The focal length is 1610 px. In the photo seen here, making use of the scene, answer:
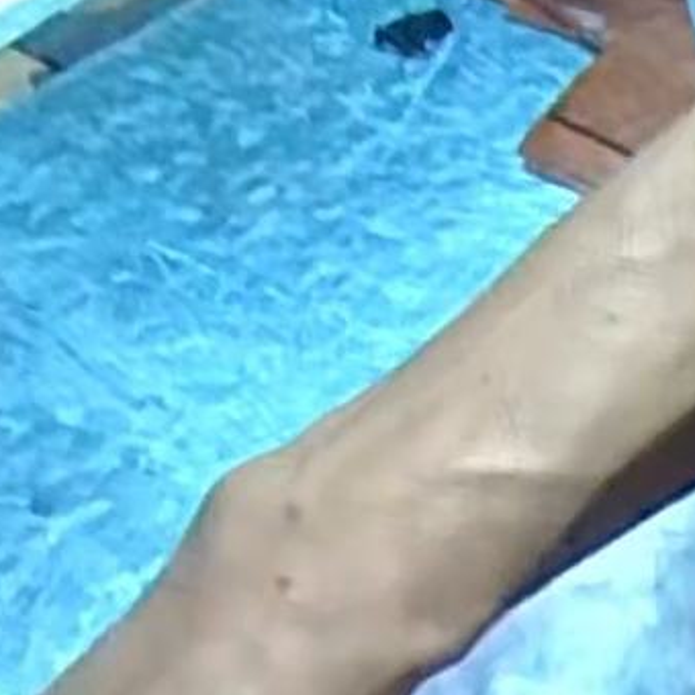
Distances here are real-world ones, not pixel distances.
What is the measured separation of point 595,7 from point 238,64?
155mm

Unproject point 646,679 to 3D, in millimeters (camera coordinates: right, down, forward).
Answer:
(82, 91, 439)

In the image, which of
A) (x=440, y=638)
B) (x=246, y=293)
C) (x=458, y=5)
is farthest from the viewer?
(x=458, y=5)

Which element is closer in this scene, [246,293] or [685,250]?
[685,250]

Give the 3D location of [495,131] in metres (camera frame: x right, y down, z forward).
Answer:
(0.057, -0.084, 0.619)

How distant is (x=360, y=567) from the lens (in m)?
0.295

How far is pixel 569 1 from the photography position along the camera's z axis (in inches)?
26.31

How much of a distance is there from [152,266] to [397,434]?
0.259 m

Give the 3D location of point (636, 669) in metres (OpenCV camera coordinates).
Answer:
(0.079, 0.088, 0.441)

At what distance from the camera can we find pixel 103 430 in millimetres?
497

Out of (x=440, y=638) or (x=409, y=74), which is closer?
(x=440, y=638)

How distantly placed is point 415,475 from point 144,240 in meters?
0.279

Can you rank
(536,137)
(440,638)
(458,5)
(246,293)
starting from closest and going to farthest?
(440,638) < (246,293) < (536,137) < (458,5)

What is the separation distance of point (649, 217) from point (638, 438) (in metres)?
0.044

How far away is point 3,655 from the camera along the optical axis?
1.455ft

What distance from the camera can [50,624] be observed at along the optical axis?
45.0cm

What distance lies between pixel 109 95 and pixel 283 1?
0.311 feet

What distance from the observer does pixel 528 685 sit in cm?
43.5

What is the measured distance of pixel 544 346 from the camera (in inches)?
11.91

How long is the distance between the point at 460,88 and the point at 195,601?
378 mm

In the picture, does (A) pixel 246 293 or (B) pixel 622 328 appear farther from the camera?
(A) pixel 246 293

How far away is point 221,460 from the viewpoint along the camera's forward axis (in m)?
0.495

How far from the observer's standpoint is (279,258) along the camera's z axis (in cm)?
55.7
